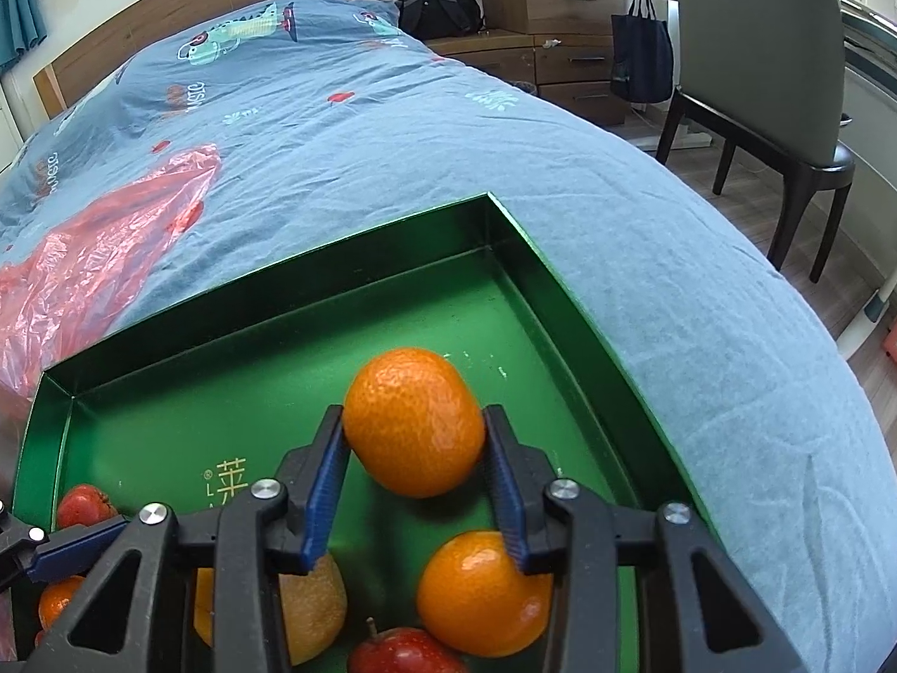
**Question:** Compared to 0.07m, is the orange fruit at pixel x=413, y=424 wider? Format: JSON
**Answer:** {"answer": false}

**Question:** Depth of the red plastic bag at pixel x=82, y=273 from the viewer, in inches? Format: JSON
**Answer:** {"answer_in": 10.9}

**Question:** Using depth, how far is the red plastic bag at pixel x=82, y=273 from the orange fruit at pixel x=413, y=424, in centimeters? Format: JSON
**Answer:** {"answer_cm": 37.5}

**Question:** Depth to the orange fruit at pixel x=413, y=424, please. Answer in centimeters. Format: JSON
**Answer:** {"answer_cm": 9.7}

